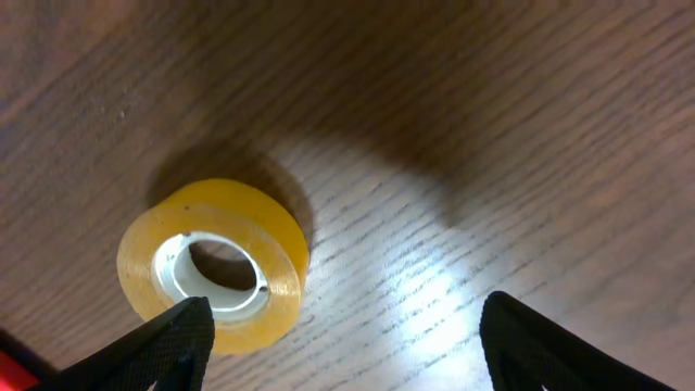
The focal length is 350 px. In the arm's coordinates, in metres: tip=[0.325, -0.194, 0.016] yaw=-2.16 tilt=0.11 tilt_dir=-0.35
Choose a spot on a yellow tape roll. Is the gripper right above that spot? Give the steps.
Yellow tape roll: pixel (213, 266)
Where the gripper would land: (346, 268)
Error right in the image ≈ -0.047 m
Error up in the image ≈ 0.000 m
Image right, in the arm's axes = (cos(yaw), sin(yaw)) = (cos(-2.16), sin(-2.16)) = (-0.556, -0.831)
Image up, in the arm's axes = (-sin(yaw), cos(yaw)) = (0.831, -0.556)
Move = error right * image right + error up * image up = -0.047 * (-0.556, -0.831) + 0.000 * (0.831, -0.556) = (0.026, 0.039) m
Goal = tip + move = (0.325, -0.194) + (0.026, 0.039) = (0.351, -0.155) m
Length of the move = sqrt(0.026^2 + 0.039^2) = 0.047 m
Lined up (within 0.02 m)? 0.047 >= 0.02, so no
